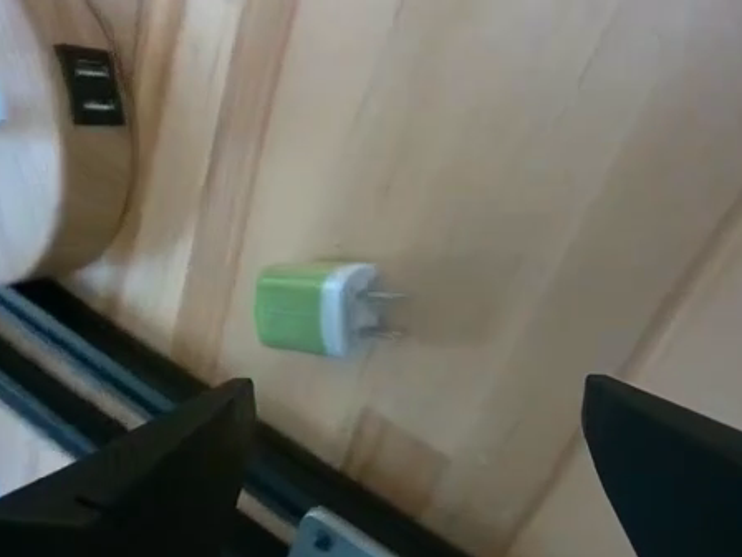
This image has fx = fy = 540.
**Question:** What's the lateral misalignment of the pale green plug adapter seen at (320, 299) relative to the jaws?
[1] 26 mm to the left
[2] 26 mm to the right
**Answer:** [1]

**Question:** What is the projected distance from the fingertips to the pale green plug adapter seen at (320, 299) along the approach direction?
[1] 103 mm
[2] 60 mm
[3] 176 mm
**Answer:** [2]

